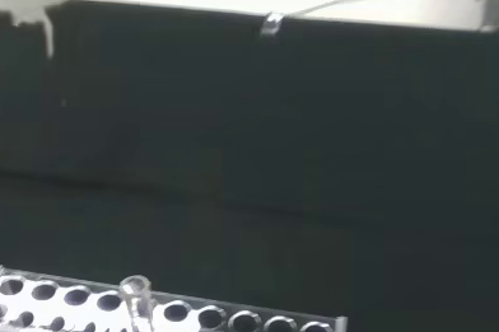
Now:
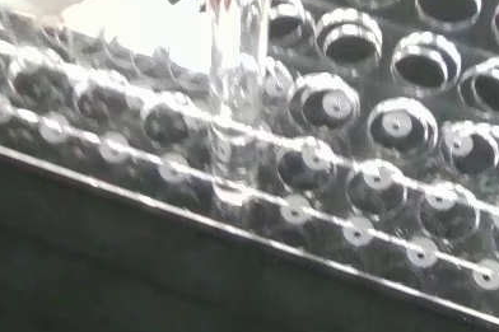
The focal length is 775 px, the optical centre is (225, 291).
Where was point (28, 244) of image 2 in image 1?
out of view
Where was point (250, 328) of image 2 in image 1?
out of view
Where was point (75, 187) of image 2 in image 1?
out of view
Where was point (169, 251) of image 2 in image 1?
out of view
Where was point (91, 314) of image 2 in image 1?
out of view
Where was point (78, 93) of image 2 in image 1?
out of view
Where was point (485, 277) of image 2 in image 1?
out of view
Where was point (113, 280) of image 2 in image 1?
out of view
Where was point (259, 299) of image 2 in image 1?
out of view
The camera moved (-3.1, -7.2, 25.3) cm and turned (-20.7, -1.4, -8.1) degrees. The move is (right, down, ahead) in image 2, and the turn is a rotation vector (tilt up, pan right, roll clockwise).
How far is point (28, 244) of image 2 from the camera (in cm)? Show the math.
In image 1: out of view, so can't triangulate
Estimated depth: about 28.0 cm
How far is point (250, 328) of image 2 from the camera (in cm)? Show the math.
In image 1: out of view, so can't triangulate
Estimated depth: about 27.0 cm
